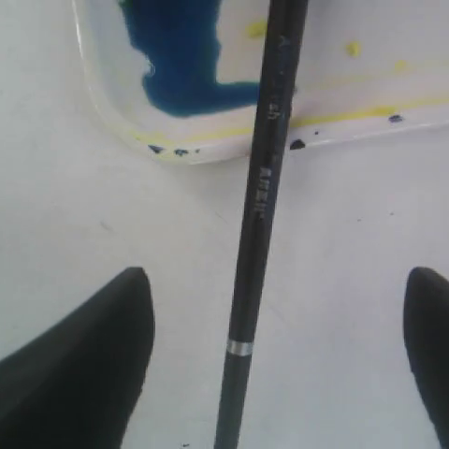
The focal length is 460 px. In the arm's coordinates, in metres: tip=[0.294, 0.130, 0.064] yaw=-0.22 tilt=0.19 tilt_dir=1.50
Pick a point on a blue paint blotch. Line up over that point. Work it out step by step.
Blue paint blotch: at (174, 32)
Going straight down, the gripper lands at: (274, 258)
Gap right in the picture ≈ -0.039 m
Gap up in the picture ≈ 0.084 m
Picture right, in the arm's axes = (cos(yaw), sin(yaw)) = (cos(-0.22), sin(-0.22)) = (0.976, -0.218)
Picture up, in the arm's axes = (-sin(yaw), cos(yaw)) = (0.218, 0.976)
Move = gap right · picture right + gap up · picture up = -0.039 · (0.976, -0.218) + 0.084 · (0.218, 0.976) = (-0.020, 0.090) m
New position = tip + move = (0.294, 0.130) + (-0.020, 0.090) = (0.274, 0.220) m
Distance to move = √((-0.020)² + 0.090²) = 0.092 m
Lined up before moving (within 0.02 m)? 0.092 ≥ 0.02, so no
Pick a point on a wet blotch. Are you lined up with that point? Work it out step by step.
Wet blotch: at (298, 144)
Going straight down, the gripper lands at: (274, 258)
Gap right in the picture ≈ 0.007 m
Gap up in the picture ≈ 0.046 m
Picture right, in the arm's axes = (cos(yaw), sin(yaw)) = (cos(-0.22), sin(-0.22)) = (0.976, -0.218)
Picture up, in the arm's axes = (-sin(yaw), cos(yaw)) = (0.218, 0.976)
Move = gap right · picture right + gap up · picture up = 0.007 · (0.976, -0.218) + 0.046 · (0.218, 0.976) = (0.017, 0.043) m
New position = tip + move = (0.294, 0.130) + (0.017, 0.043) = (0.311, 0.173) m
Distance to move = √(0.017² + 0.043²) = 0.046 m
Lined up (within 0.02 m)? 0.046 ≥ 0.02, so no
